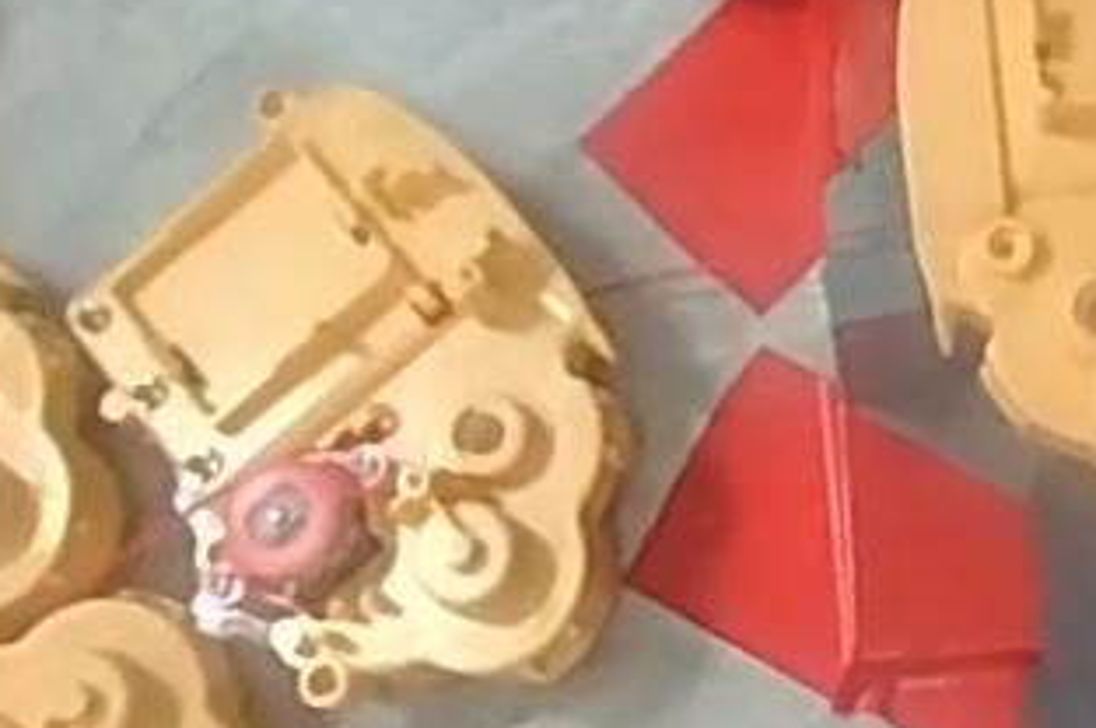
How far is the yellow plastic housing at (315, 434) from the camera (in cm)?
33.2
